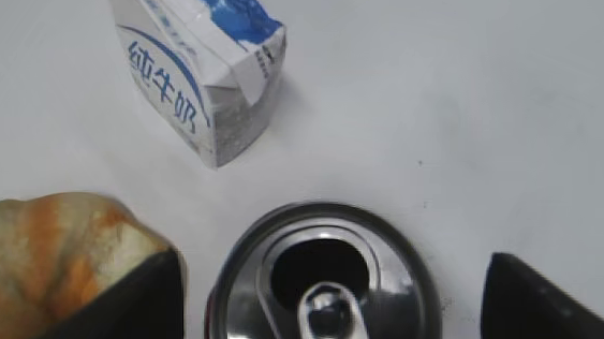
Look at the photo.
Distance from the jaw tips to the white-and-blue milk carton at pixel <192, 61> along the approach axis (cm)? 8.4
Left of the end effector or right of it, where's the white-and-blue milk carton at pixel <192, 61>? left
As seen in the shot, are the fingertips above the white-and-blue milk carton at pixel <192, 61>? no
